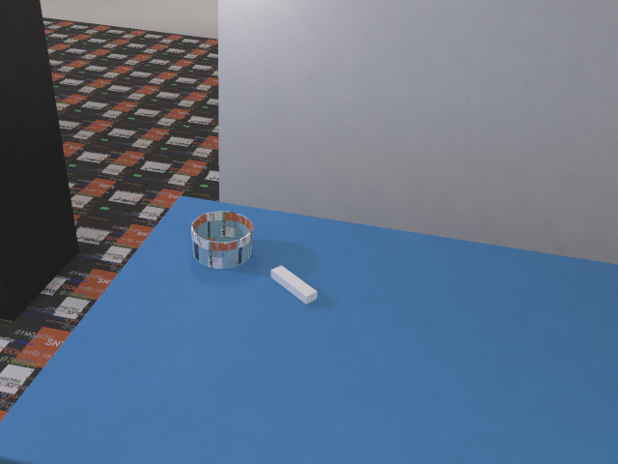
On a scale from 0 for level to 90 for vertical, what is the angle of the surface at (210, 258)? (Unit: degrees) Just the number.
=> 87
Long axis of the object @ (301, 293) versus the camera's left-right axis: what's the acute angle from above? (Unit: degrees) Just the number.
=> 48
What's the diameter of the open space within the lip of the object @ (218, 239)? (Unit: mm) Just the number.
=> 95
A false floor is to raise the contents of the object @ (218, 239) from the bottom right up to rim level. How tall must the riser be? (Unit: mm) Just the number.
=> 49
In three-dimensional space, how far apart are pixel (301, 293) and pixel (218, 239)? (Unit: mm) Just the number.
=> 212
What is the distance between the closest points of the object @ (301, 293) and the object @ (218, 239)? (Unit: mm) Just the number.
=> 57
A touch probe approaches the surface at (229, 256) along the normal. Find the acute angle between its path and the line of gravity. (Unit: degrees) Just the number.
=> 87
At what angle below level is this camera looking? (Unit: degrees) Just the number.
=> 32
